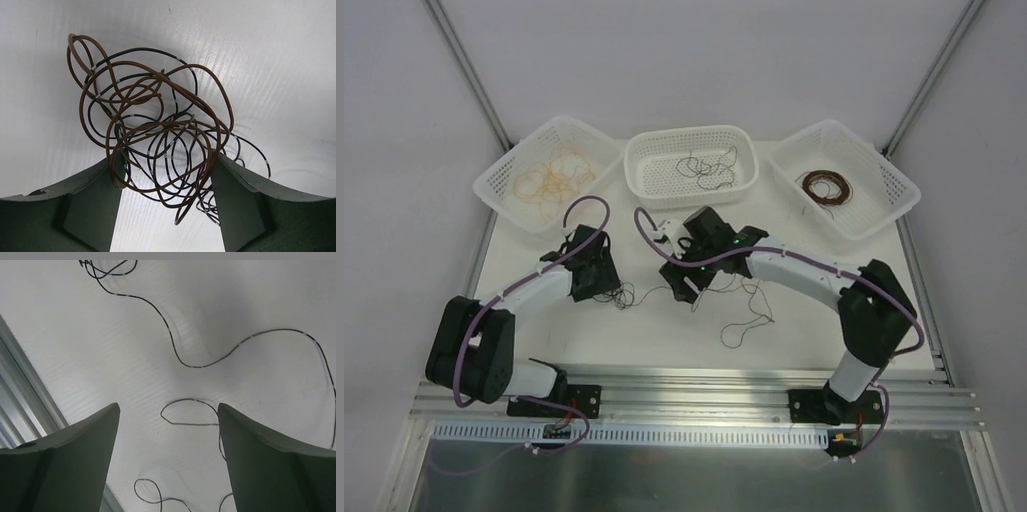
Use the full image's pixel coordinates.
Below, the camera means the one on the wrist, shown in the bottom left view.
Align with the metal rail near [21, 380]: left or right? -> left
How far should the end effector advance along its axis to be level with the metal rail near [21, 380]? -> 8.9 cm
